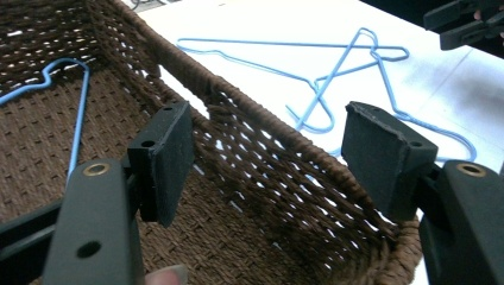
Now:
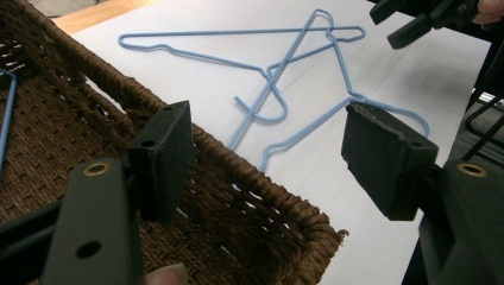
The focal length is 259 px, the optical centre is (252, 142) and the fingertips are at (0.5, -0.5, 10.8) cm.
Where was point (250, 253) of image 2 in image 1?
[310, 250]
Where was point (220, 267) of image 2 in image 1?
[274, 262]
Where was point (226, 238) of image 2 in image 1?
[284, 234]
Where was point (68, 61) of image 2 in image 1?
[154, 57]
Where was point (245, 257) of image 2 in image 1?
[300, 254]
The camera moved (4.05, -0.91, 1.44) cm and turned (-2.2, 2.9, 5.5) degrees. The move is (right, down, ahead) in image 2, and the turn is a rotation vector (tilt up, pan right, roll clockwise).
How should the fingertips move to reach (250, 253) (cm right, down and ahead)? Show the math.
Same point in image 1: (310, 250)
Lens distortion: small
Without the rotation = (310, 250) rotated by (2.2, -2.9, -5.5) degrees = (305, 232)
Shift in x = 305 - 250 = 55 px
Pixels from centre = 305 - 252 = 53 px
Depth = (focal length * move right - pixels from centre * move ahead) / shift = (259 * 4.05 - 53 * 1.44) / 55 = (1048.95 - 76.32) / 55 = 972.63 / 55 = 17.7 cm
Right of the camera = (x - centre x) * depth / focal length = (250 - 252) * 17.7 / 259 = -0.1 cm
Down from the camera = (y - centre y) * depth / focal length = (253 - 142) * 17.7 / 259 = 7.6 cm
Offset = (right, down, depth) - fingertips = (-0.1, 7.6, 17.7) - (0.5, -0.5, 10.8) = (-0.6, 8.1, 6.9) cm
Would the fingertips close on that exact spot? no
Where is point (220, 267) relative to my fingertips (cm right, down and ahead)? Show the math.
Same point in image 1: (274, 262)
Lens distortion: small
Without the rotation = (274, 262) rotated by (2.2, -2.9, -5.5) degrees = (271, 248)
Shift in x = 271 - 220 = 51 px
Pixels from centre = 271 - 252 = 19 px
Depth = (focal length * move right - pixels from centre * move ahead) / shift = (259 * 4.05 - 19 * 1.44) / 51 = (1048.95 - 27.36) / 51 = 1021.59 / 51 = 20.0 cm
Right of the camera = (x - centre x) * depth / focal length = (220 - 252) * 20.0 / 259 = -2.5 cm
Down from the camera = (y - centre y) * depth / focal length = (267 - 142) * 20.0 / 259 = 9.7 cm
Offset = (right, down, depth) - fingertips = (-2.5, 9.7, 20.0) - (0.5, -0.5, 10.8) = (-3.0, 10.2, 9.2) cm
Would the fingertips close on that exact spot? no
